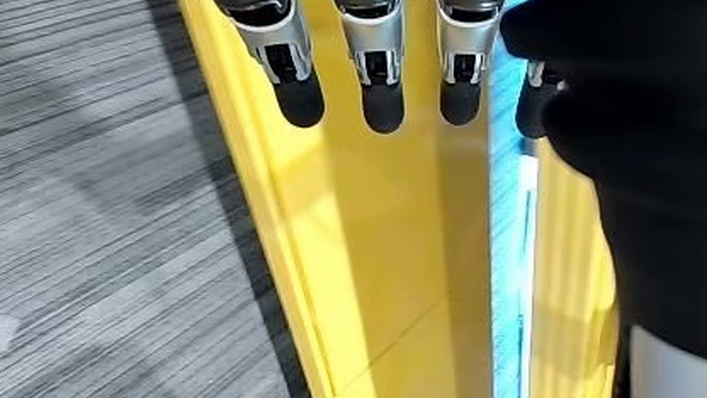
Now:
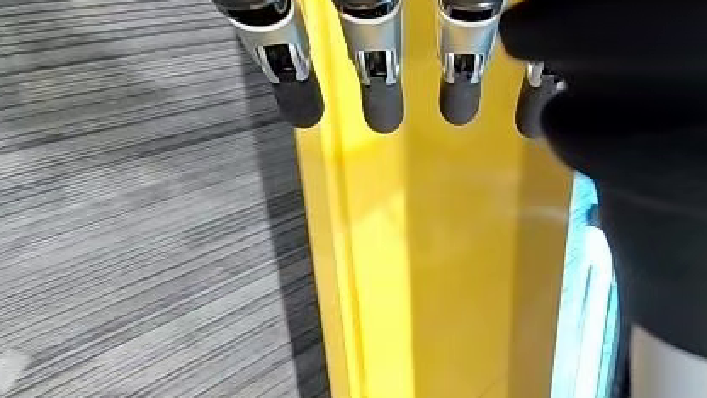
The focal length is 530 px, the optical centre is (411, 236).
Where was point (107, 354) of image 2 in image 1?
[87, 311]
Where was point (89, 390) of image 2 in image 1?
[76, 342]
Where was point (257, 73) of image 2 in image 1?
[178, 48]
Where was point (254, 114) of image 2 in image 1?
[181, 89]
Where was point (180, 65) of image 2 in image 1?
[105, 52]
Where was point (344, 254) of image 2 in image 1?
[273, 207]
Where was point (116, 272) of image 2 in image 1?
[80, 242]
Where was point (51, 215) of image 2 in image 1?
[13, 199]
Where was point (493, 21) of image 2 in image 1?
on the gripper
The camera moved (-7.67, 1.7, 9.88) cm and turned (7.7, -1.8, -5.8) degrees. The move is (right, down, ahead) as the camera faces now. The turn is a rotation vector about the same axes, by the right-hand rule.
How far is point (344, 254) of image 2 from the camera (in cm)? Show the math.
Match in image 1: (273, 207)
Lens distortion: small
Corrected for the turn = (273, 207) rotated by (-7.7, 1.8, 5.8) degrees = (291, 265)
Disparity in x = 291 - 344 = -53 px
Pixels from centre = 291 - 411 = -120 px
Depth = (focal length × move right - pixels from centre × move ahead) / disparity = (530 × (-7.67) - (-120) × 9.88) / (-53) = (-4065.1 - (-1185.6)) / (-53) = -2879.5 / (-53) = 54.3 cm
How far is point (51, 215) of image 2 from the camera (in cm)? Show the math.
Match in image 1: (13, 199)
Lens distortion: small
Corrected for the turn = (13, 199) rotated by (-7.7, 1.8, 5.8) degrees = (42, 232)
Disparity in y = 232 - 215 = 17 px
Pixels from centre = 232 - 236 = -4 px
Depth = (focal length × move down - pixels from centre × move ahead) / disparity = (530 × 1.7 - (-4) × 9.88) / 17 = (901 - (-39.52)) / 17 = 940.52 / 17 = 55.3 cm
